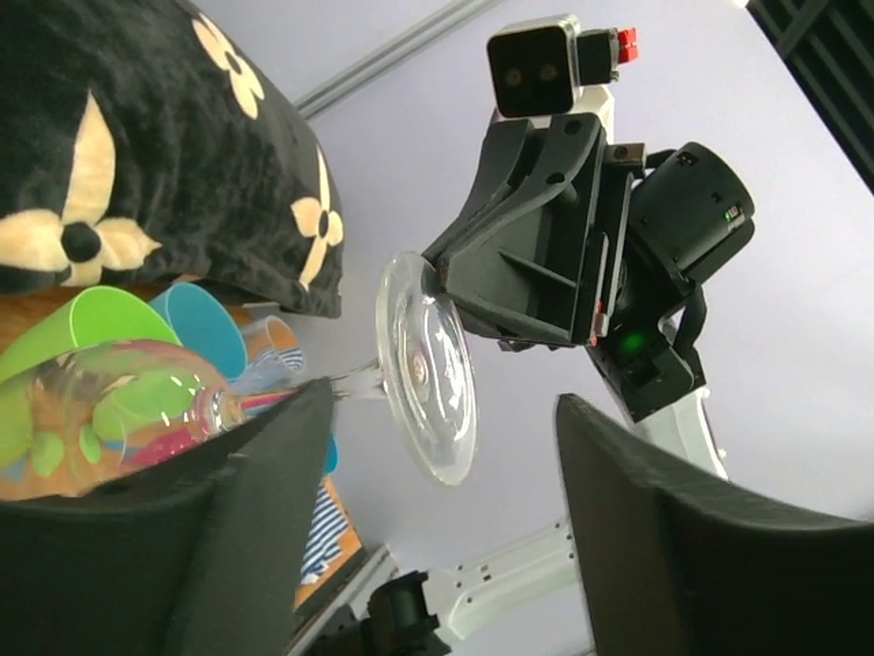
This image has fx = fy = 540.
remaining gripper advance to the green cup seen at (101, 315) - 127 millimetres
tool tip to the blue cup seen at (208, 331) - 326 millimetres
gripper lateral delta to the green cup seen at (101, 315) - 210 millimetres left
